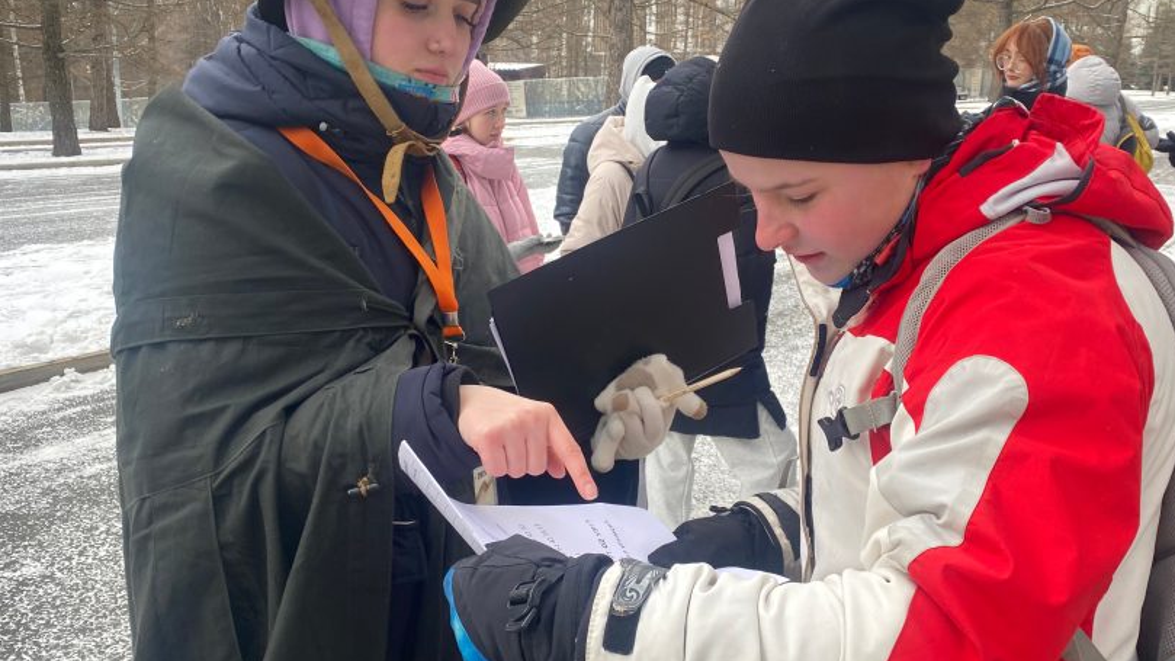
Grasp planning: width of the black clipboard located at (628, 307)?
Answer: Measured across, the black clipboard located at (628, 307) comes to 19 cm.
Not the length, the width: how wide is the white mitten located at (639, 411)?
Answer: The width across the white mitten located at (639, 411) works out to 9 cm.
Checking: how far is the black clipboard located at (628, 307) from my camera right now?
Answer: Seen from the camera, the black clipboard located at (628, 307) lies at a depth of 143 cm.
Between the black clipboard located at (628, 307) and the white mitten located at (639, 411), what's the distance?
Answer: A straight line from the black clipboard located at (628, 307) to the white mitten located at (639, 411) would be 12 cm long.
